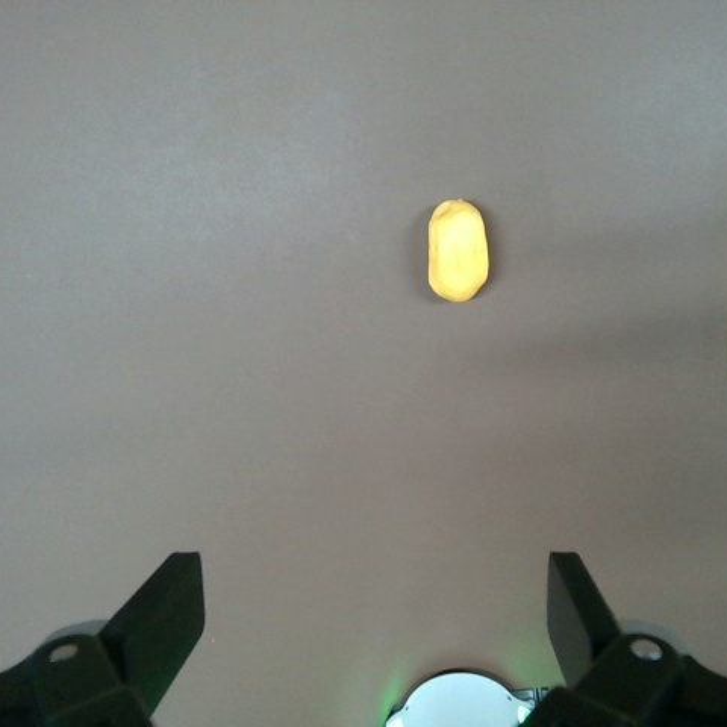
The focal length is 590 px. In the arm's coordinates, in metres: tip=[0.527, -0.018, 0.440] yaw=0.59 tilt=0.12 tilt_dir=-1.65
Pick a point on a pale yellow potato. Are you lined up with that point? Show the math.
Pale yellow potato: pixel (458, 234)
Where the gripper would land: (435, 352)
Gap right in the image ≈ 0.024 m
Gap up in the image ≈ 0.115 m
Image right, in the arm's axes = (cos(yaw), sin(yaw)) = (cos(0.59), sin(0.59)) = (0.831, 0.556)
Image up, in the arm's axes = (-sin(yaw), cos(yaw)) = (-0.556, 0.831)
Move = gap right · image right + gap up · image up = 0.024 · (0.831, 0.556) + 0.115 · (-0.556, 0.831) = (-0.044, 0.109) m
Target = tip + move = (0.527, -0.018) + (-0.044, 0.109) = (0.483, 0.091) m
Length of the move = √((-0.044)² + 0.109²) = 0.118 m
Lined up (within 0.02 m)? 0.118 ≥ 0.02, so no
